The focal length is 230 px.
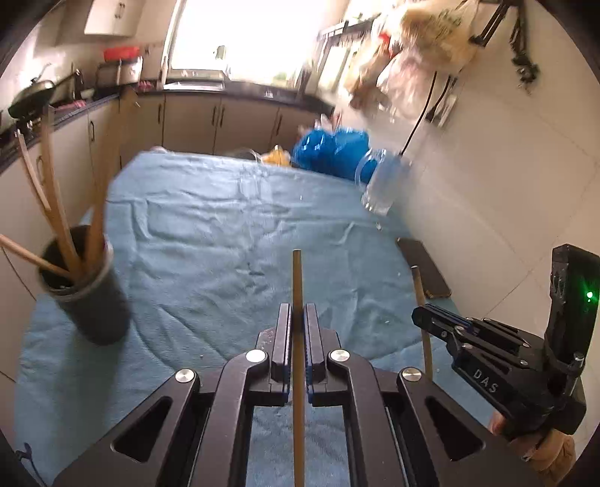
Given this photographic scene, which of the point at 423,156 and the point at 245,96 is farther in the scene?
the point at 245,96

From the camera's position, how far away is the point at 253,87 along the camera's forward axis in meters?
1.217

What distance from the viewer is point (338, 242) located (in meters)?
0.410

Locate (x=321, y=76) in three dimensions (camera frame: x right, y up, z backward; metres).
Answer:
(0.176, 1.328, -1.383)

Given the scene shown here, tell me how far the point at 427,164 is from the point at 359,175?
0.265 metres

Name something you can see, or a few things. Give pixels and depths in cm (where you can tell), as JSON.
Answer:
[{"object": "blue-clothed counter", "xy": [210, 224], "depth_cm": 34.5}, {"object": "dark holder cup", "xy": [88, 296]}]

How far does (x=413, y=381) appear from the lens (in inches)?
2.37

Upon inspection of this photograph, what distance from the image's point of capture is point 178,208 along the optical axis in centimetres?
34.9

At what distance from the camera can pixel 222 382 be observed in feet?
0.202

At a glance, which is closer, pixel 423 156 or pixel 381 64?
pixel 423 156

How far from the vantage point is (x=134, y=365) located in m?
0.165

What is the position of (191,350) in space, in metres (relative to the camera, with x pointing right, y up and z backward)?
(-0.110, -0.102, -0.203)

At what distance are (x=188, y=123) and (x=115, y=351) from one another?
4.705 ft

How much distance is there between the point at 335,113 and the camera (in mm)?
1245

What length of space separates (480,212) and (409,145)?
0.362 m

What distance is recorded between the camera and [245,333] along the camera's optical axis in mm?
239

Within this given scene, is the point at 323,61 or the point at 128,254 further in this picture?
the point at 323,61

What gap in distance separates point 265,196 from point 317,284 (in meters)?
0.222
